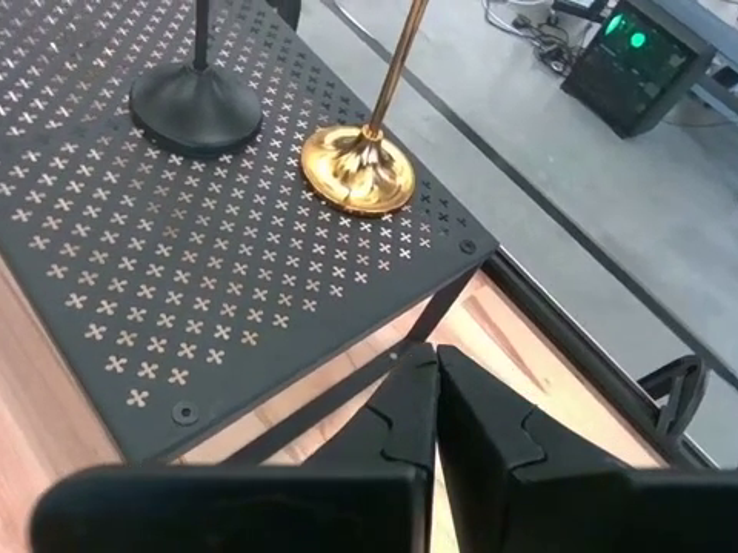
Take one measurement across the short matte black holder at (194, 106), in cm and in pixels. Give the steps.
Physical size ≈ 5.1 cm
Opposite edges: (132, 117), (224, 71)
Apparent size = √((224 − 132)² + (117 − 71)²) = 103 px
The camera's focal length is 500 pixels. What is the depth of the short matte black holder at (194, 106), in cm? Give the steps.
Depth = focal length × physical size ÷ apparent size = 500 × 5.1 ÷ 103 = 24.8 cm
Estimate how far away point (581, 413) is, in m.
0.412
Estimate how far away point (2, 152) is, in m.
0.212
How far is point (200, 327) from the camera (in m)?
0.197
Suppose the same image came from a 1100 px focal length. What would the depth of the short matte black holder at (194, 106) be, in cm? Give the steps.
Depth = focal length × physical size ÷ apparent size = 1100 × 5.1 ÷ 103 = 54.5 cm
